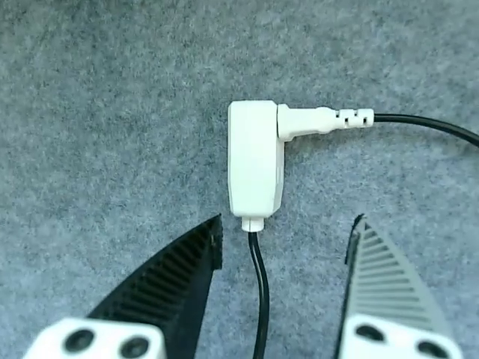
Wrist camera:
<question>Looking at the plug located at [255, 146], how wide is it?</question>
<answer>I'd estimate 2.3 cm.</answer>
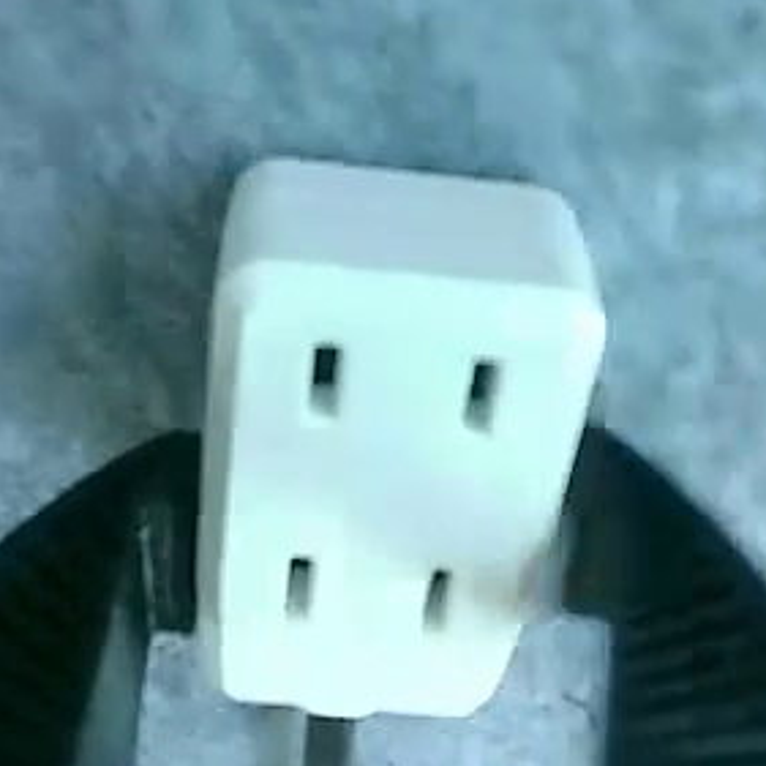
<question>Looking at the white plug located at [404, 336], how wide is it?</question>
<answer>I'd estimate 2.9 cm.</answer>
